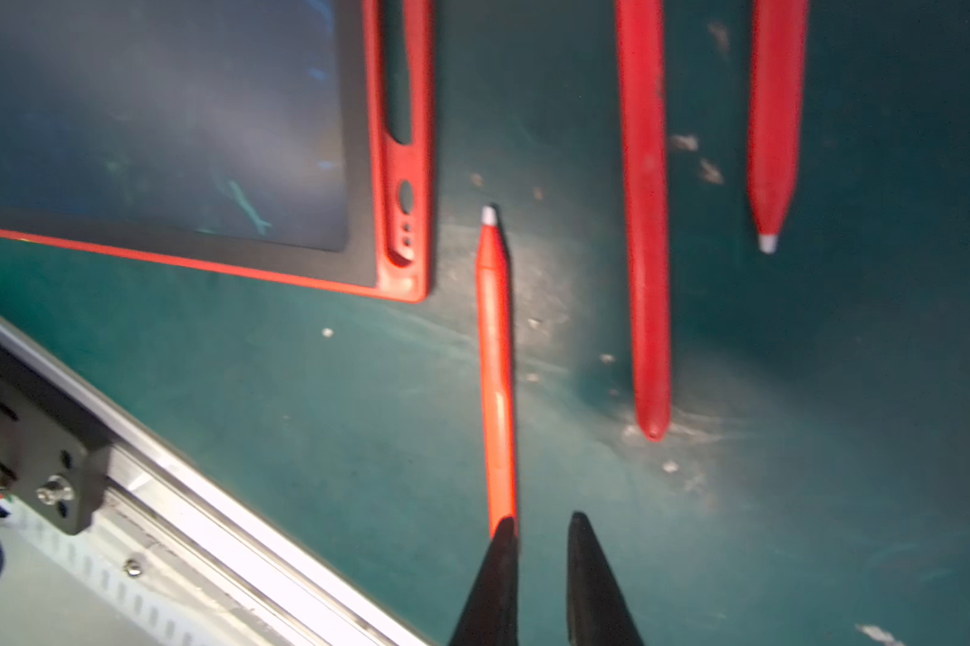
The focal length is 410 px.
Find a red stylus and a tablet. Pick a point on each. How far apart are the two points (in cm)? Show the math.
Red stylus: pixel (784, 83), depth ≈ 8.5 cm
Tablet: pixel (173, 116), depth ≈ 12.4 cm
Gap in the image plane ≈ 16.4 cm
Depth gap = 12.4 - 8.5 = 3.9 cm
Total distance = √(gap in the image plane² + depth gap²) = √(16.4² + 3.9²) = 16.9 cm
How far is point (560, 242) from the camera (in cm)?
10.9
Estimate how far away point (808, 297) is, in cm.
9.9
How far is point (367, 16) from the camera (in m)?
0.101
